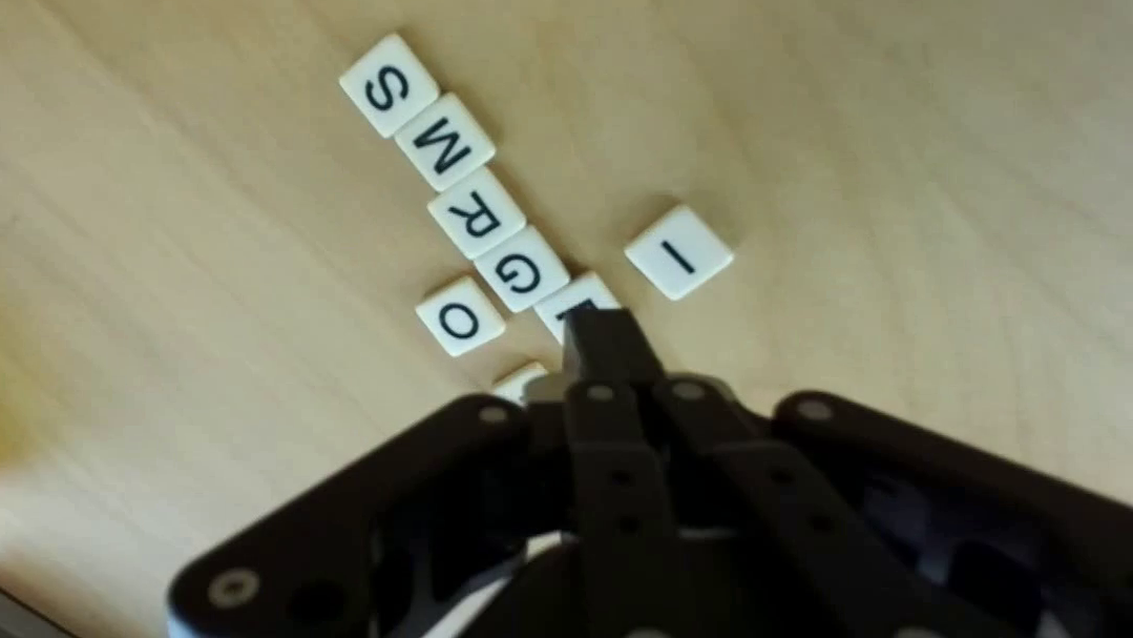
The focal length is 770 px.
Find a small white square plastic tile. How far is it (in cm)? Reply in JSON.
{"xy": [463, 321], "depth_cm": 20.8}
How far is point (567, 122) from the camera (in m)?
0.179
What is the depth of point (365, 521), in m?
0.096
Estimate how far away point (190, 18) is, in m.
0.192
